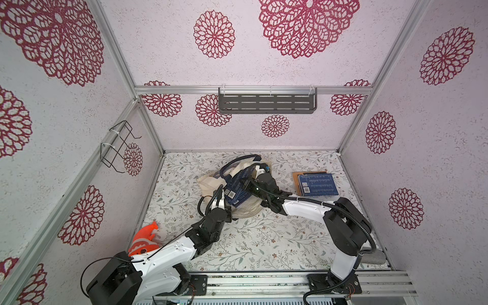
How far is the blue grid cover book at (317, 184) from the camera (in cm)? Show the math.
Edges: (299, 185), (335, 183)
Actual size ≈ 19.3 cm
Size in pixels = √((335 − 299)² + (185 − 183)²) = 36 px
Focal length ≈ 190 px
Distance from the camera = focal length × actual size ÷ size in pixels = 190 × 19.3 ÷ 36 = 101.9 cm
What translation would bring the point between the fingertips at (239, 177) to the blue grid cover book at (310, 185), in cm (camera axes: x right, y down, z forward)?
38.5, 4.7, 14.4
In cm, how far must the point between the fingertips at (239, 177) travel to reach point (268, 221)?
26.6
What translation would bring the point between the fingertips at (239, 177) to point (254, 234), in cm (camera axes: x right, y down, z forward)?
7.0, 26.5, 0.4
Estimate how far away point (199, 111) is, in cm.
106.3
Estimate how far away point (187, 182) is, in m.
1.081
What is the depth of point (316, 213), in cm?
55.0
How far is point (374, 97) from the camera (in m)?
0.959
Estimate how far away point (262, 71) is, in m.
0.893
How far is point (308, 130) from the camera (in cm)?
117.1
